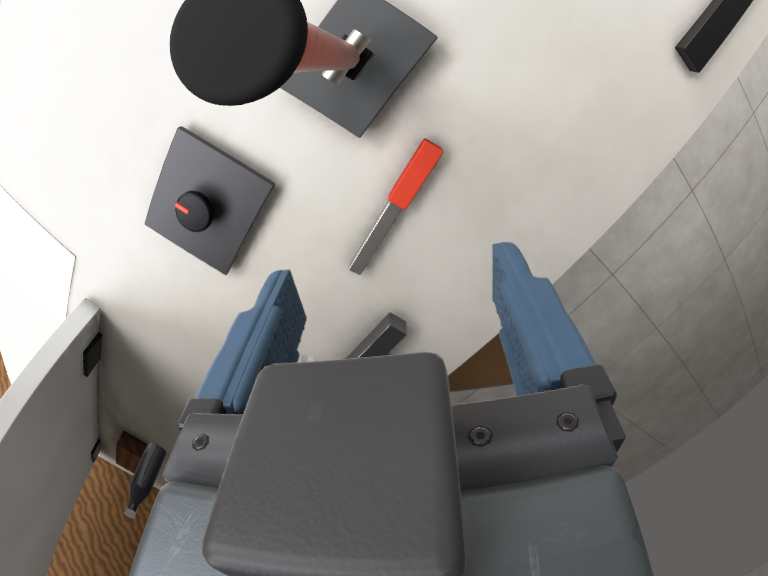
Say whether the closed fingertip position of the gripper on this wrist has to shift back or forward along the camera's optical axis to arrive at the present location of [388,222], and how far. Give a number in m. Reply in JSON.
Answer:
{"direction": "forward", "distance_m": 0.256}

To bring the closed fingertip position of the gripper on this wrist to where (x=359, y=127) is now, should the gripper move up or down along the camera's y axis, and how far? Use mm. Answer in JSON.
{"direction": "up", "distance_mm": 157}

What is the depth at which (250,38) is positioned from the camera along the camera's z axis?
0.066 metres

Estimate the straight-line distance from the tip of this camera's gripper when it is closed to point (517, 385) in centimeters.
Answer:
7.0

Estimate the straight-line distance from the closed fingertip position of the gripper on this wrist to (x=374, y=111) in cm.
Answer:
24.2

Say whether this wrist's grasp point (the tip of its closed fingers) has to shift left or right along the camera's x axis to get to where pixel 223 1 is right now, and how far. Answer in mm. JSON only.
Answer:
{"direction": "left", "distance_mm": 41}

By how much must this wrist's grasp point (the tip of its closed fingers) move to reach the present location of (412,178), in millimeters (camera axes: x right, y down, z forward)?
(27, -115, 222)

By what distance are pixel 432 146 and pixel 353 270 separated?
18.0 cm

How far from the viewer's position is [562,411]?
6.4 centimetres

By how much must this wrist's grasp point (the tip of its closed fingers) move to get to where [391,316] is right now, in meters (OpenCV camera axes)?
(0.006, 0.041, 0.338)

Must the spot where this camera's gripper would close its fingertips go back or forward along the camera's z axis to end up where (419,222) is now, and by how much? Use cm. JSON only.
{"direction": "forward", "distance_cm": 27.0}

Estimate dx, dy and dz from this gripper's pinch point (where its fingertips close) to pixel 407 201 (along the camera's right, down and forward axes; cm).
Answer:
(2.2, -9.3, 23.7)

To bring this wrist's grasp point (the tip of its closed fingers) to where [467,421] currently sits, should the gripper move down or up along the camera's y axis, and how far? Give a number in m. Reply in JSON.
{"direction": "down", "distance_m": 0.028}

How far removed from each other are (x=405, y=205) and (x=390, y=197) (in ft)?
0.062

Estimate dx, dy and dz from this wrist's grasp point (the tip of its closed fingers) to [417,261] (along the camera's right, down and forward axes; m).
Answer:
(0.038, -0.031, 0.300)

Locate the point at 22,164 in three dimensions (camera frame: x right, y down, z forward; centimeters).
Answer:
(-59.9, -20.5, 36.8)

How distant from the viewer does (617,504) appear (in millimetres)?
45

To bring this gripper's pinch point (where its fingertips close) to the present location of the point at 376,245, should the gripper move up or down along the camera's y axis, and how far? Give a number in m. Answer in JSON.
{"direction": "up", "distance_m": 0.048}

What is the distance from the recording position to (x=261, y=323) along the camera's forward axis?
4.90 inches

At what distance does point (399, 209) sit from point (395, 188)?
0.088 feet
